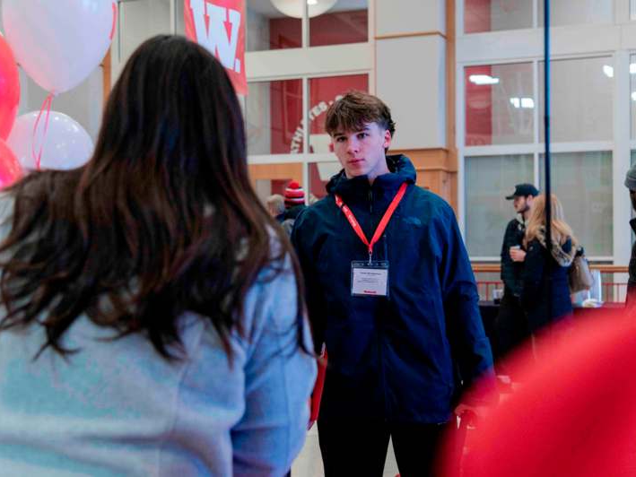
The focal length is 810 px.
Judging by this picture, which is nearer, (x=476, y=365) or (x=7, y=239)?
(x=7, y=239)

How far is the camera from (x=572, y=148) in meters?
10.5

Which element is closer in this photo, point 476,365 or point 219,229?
point 219,229

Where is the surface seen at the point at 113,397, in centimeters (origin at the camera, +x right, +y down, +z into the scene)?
(-26, 20, 103)

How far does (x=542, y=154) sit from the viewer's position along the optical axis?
1077cm

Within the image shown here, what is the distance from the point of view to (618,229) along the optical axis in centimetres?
1016

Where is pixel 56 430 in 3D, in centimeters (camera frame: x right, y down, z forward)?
(-33, 24, 102)

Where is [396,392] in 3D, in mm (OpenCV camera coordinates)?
(230, 448, 2371)

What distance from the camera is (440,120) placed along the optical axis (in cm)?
1057

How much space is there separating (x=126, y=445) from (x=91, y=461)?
0.05m

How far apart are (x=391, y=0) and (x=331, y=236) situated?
8.81 meters

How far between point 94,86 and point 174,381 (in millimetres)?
11561

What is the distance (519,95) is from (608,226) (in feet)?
6.71

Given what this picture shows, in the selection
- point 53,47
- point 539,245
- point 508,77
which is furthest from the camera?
point 508,77

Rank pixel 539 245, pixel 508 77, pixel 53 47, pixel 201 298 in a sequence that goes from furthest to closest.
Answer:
pixel 508 77
pixel 539 245
pixel 53 47
pixel 201 298

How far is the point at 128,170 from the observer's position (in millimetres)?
1104

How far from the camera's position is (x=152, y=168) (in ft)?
3.62

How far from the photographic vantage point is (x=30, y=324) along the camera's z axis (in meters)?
1.06

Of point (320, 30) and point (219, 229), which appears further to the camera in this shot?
point (320, 30)

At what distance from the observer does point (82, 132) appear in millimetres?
4551

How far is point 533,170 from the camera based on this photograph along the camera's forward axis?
1068 cm

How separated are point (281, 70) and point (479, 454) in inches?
435

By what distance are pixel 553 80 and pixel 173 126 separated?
1036 cm
